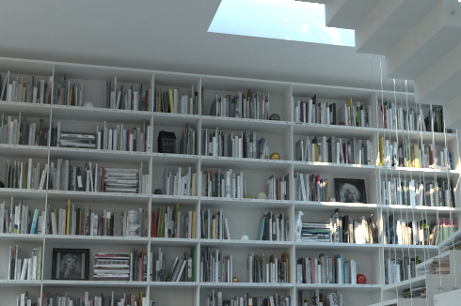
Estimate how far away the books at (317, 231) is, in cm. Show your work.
Edges: (301, 231), (330, 231)
Real span ≈ 25.9 cm
Apparent span = 330 − 301 = 29 px
Focal length ≈ 830 px
Depth = focal length × real span ÷ apparent span = 830 × 25.9 ÷ 29 = 741.3 cm
